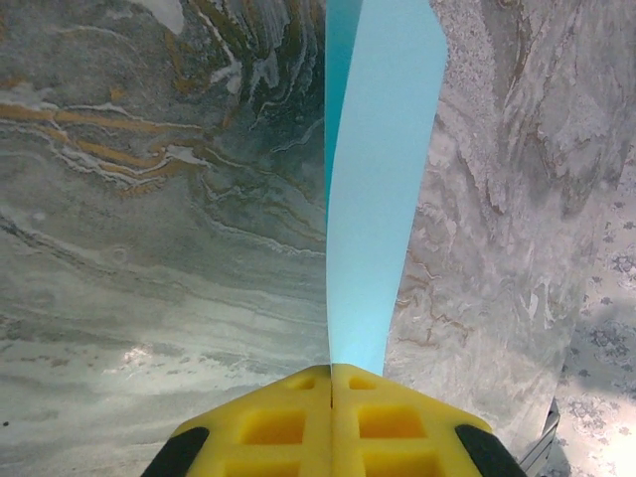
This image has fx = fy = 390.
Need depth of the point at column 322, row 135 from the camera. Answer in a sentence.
The point at column 322, row 135 sits 12.2 centimetres from the camera.
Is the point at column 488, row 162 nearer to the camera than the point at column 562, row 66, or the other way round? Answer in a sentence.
Out of the point at column 562, row 66 and the point at column 488, row 162, closest to the camera is the point at column 488, row 162.
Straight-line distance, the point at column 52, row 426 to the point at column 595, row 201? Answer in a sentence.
A straight line from the point at column 52, row 426 to the point at column 595, row 201 would be 49.8 centimetres long.
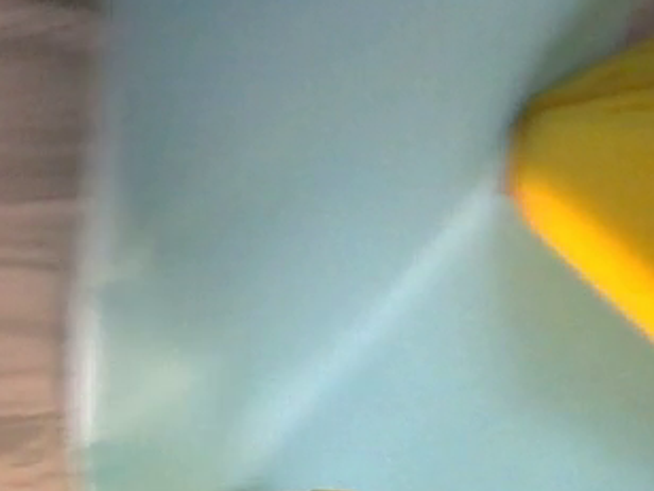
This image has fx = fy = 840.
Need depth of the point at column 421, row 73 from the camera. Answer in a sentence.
The point at column 421, row 73 sits 9.8 centimetres from the camera.
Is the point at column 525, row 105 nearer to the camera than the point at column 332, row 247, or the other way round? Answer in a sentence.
Out of the point at column 332, row 247 and the point at column 525, row 105, closest to the camera is the point at column 332, row 247.
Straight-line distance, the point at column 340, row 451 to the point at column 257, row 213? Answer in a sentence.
A straight line from the point at column 340, row 451 to the point at column 257, row 213 would be 4.0 centimetres long.
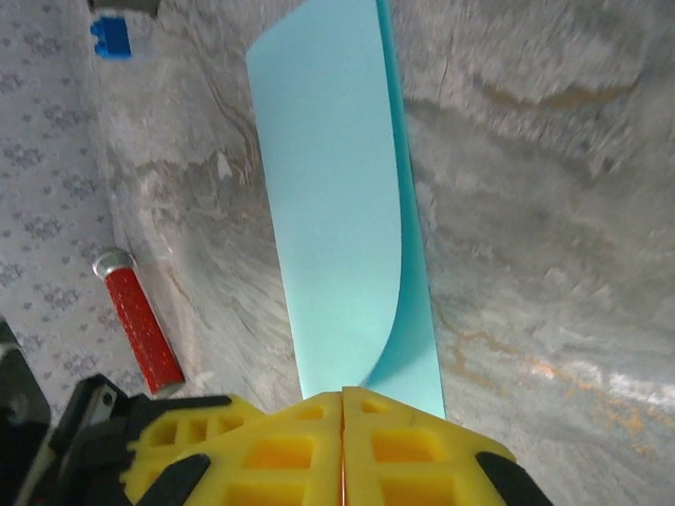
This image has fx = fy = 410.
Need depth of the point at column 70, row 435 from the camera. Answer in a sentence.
The point at column 70, row 435 sits 16.6 centimetres from the camera.
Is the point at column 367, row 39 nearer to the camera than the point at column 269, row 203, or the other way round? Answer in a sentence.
Out of the point at column 269, row 203 and the point at column 367, row 39, closest to the camera is the point at column 367, row 39.
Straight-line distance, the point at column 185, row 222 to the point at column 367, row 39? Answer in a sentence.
A straight line from the point at column 185, row 222 to the point at column 367, row 39 would be 26.6 centimetres long.
